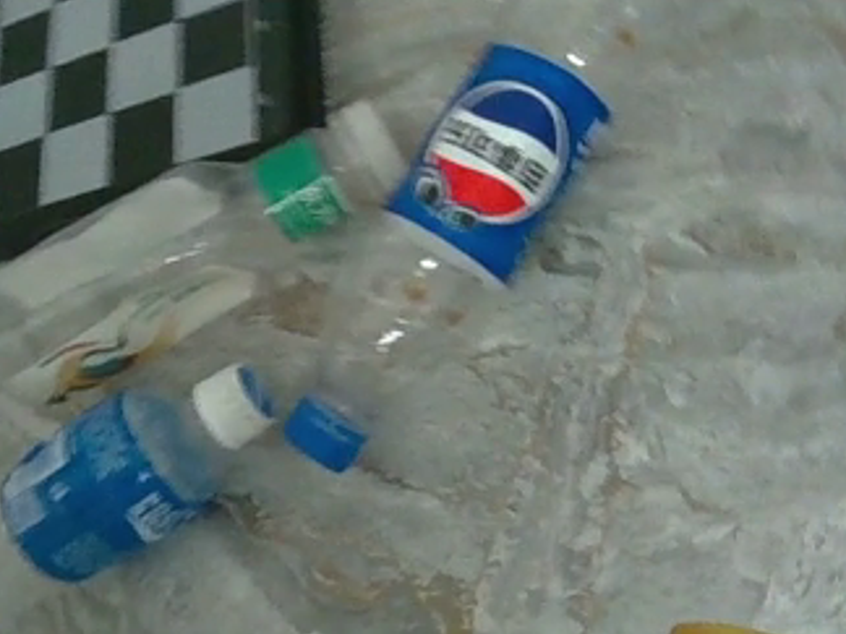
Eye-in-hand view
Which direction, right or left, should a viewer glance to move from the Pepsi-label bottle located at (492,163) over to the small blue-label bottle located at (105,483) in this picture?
left

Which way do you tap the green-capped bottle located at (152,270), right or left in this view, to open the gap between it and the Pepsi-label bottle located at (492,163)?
left

